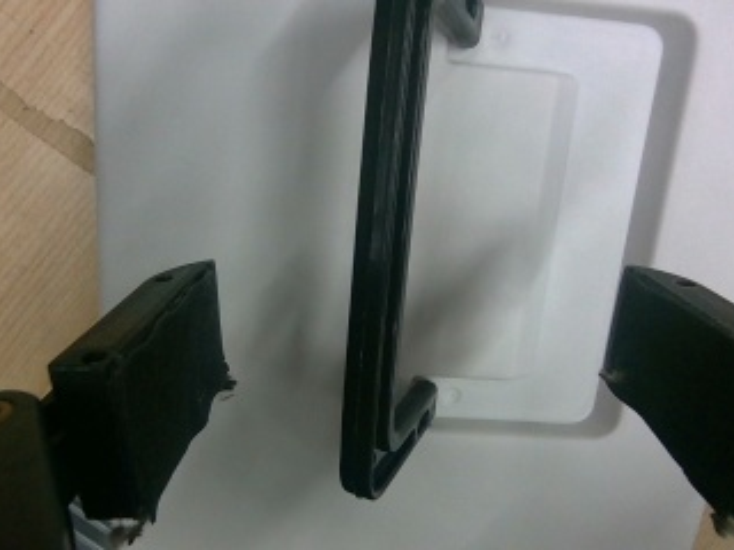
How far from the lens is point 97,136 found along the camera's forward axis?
0.12 meters

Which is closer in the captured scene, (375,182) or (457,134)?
(375,182)

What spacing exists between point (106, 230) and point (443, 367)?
0.10 m

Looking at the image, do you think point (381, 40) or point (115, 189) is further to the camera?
point (115, 189)

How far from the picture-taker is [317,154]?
0.411 feet

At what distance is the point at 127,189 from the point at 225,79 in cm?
3.7

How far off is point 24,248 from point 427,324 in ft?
0.41

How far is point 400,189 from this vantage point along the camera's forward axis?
8.7 cm

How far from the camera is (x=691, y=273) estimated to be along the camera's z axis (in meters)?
0.13

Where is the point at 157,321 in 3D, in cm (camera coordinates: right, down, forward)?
(-3.2, 0.7, 7.5)

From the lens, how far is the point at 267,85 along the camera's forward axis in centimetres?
12.1

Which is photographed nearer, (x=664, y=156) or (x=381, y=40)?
(x=381, y=40)

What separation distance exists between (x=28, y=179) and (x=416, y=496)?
148mm

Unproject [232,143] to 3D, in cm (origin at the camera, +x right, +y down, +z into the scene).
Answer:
(-3.3, -3.3, 12.4)

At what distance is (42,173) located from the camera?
5.80 inches

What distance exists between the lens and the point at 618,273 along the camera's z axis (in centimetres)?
13.5

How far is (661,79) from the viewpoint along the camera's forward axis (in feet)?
0.41

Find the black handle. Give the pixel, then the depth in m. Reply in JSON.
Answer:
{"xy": [388, 255], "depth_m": 0.087}
